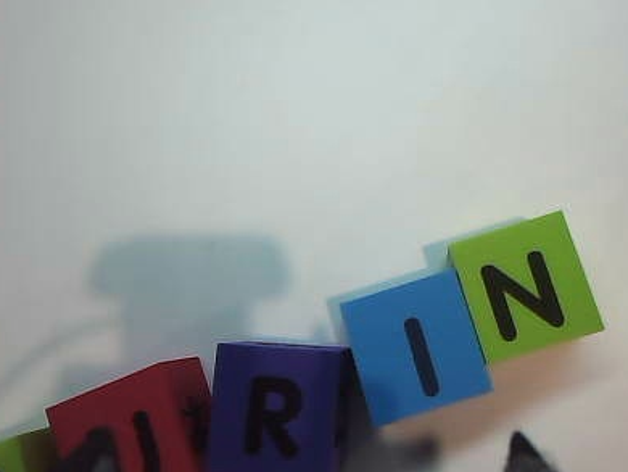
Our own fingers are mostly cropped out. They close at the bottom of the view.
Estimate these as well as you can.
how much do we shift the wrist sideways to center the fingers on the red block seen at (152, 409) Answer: Left: 0.077 m
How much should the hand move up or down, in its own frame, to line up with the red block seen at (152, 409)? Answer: Down: 0.134 m
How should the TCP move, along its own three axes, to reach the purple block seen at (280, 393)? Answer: Left: 0.031 m; down: 0.141 m; forward: 0.146 m
